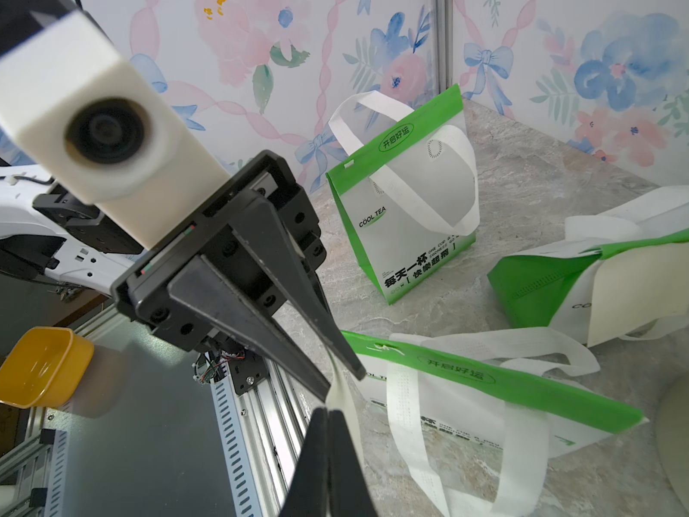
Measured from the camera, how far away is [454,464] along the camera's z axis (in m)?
0.40

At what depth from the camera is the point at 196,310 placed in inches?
4.37

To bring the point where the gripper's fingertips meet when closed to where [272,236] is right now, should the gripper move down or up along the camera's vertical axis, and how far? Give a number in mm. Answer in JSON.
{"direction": "up", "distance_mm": 59}

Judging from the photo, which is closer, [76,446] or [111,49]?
[111,49]

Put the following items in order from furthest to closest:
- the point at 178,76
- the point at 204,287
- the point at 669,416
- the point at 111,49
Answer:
the point at 178,76 → the point at 669,416 → the point at 204,287 → the point at 111,49

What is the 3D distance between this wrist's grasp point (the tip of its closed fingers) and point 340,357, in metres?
0.02

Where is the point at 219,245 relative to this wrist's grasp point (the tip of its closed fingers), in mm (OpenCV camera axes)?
(-53, -56, 31)

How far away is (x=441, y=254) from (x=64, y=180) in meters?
0.50

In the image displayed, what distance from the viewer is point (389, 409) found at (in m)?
0.23

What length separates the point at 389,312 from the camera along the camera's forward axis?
1.756 ft

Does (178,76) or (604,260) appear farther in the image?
(178,76)

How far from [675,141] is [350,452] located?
69.6 centimetres

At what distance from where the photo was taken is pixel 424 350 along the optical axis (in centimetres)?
21.3

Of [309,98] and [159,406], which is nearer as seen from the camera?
[159,406]

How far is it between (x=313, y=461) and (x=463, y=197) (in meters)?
0.38

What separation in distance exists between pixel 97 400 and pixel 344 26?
920 mm

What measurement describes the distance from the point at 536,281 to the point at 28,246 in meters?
0.61

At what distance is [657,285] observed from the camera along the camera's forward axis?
25.8cm

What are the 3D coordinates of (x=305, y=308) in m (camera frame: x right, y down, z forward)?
(-0.015, 0.018, 0.111)

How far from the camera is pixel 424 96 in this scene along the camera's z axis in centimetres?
83.4

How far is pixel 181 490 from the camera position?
47.3cm

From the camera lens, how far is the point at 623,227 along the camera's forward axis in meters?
0.27

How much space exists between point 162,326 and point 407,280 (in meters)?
0.42

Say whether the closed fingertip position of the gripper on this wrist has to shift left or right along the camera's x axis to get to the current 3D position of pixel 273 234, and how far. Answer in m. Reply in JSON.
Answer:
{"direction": "left", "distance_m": 0.028}

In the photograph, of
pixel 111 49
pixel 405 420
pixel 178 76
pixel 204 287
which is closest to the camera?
pixel 111 49

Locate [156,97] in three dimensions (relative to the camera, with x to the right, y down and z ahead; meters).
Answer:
(-0.056, -0.045, 0.085)

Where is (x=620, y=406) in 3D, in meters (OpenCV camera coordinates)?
(0.160, 0.080, 0.172)
